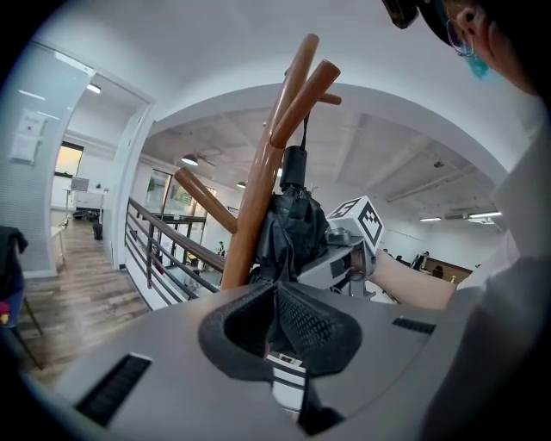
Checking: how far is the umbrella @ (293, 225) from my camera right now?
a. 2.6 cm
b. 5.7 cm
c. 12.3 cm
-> c. 12.3 cm
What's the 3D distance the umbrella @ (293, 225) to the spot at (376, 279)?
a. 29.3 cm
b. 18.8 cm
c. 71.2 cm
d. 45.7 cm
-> b. 18.8 cm
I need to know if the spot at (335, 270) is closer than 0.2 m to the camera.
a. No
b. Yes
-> b. Yes
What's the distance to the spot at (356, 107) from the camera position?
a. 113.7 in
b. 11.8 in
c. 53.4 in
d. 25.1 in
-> d. 25.1 in
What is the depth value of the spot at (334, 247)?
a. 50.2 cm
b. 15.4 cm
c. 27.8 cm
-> b. 15.4 cm
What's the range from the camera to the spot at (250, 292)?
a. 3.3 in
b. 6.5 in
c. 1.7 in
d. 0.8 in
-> a. 3.3 in
